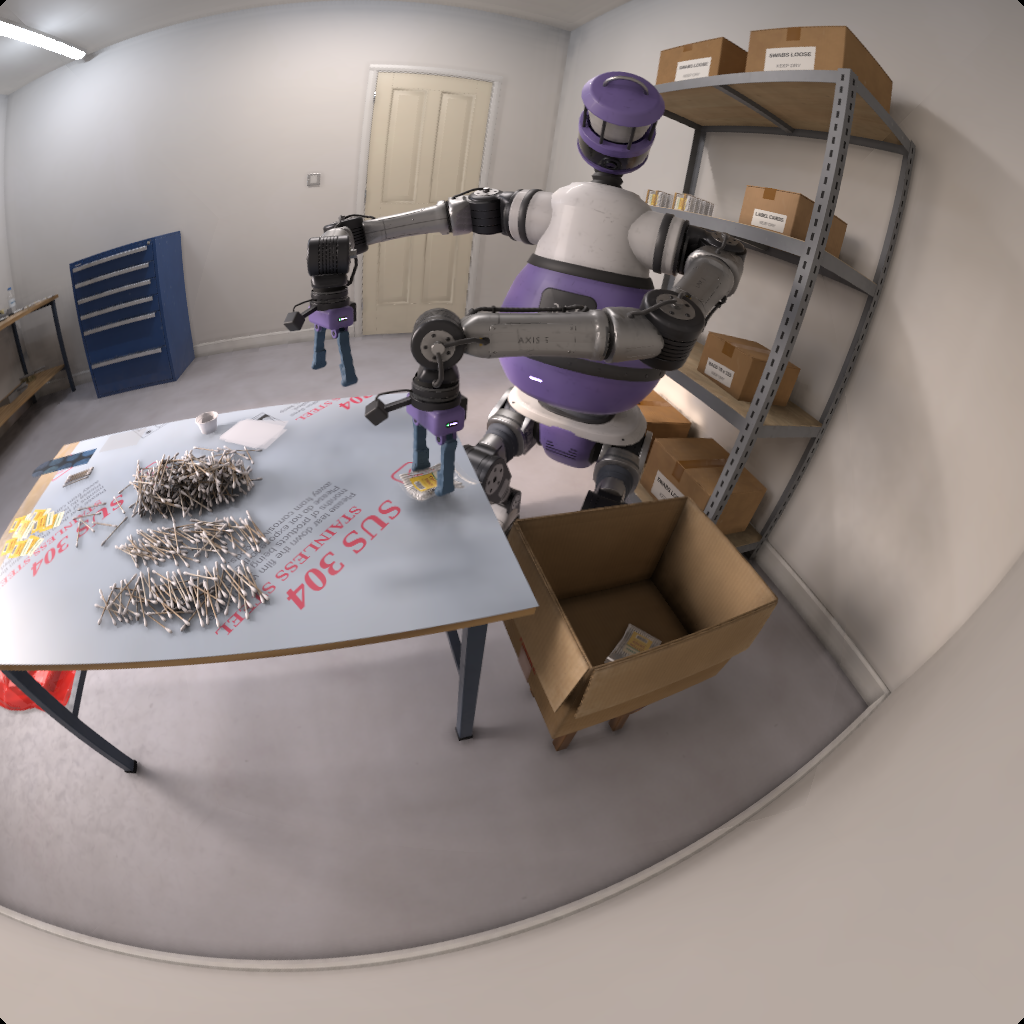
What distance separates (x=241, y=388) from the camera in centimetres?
210.6

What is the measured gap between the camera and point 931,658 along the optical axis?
30.19 inches

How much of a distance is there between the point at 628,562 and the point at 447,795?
2.084ft

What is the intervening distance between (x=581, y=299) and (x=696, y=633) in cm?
62.8

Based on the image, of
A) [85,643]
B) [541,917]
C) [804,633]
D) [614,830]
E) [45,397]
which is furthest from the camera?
[45,397]

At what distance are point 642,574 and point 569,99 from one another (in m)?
3.165

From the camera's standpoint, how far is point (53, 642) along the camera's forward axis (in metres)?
0.333

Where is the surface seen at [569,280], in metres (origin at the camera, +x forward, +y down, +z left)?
(0.758, -0.451, -0.112)

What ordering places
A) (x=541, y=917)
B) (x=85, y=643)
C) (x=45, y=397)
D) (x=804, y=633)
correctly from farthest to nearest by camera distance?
(x=45, y=397), (x=804, y=633), (x=541, y=917), (x=85, y=643)

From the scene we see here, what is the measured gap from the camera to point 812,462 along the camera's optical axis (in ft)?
3.996

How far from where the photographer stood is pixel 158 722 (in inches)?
28.93

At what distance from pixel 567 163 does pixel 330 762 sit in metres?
3.334

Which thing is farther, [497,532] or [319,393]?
[319,393]

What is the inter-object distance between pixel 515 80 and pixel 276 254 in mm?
2068

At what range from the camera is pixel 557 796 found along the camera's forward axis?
80.7 cm

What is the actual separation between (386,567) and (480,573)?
12.5 centimetres

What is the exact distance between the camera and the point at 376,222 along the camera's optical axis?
2.544ft

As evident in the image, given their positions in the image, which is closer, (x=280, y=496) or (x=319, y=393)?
(x=280, y=496)

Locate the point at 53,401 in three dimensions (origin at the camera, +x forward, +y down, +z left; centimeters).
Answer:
(187.6, -83.7, 347.2)

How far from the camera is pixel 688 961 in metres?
0.158

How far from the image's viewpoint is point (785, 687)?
3.485 ft

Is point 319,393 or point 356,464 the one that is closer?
point 356,464

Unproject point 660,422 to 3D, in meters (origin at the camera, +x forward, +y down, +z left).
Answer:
(1.617, -0.353, -0.585)
